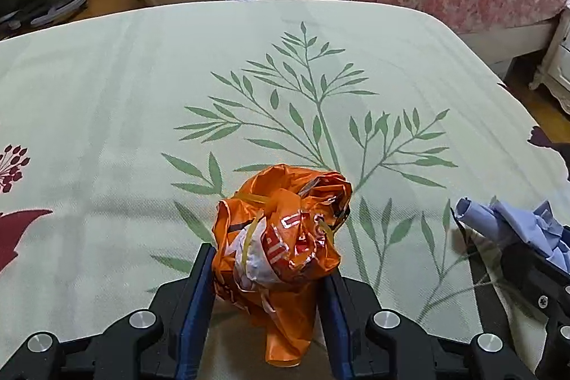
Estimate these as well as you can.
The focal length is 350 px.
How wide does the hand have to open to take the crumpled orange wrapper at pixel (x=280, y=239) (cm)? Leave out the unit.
3.2
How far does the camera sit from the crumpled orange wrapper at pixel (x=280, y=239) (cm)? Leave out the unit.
8.7
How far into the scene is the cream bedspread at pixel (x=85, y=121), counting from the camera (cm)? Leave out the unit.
19.1
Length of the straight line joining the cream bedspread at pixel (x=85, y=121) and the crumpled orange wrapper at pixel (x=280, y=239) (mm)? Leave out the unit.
161
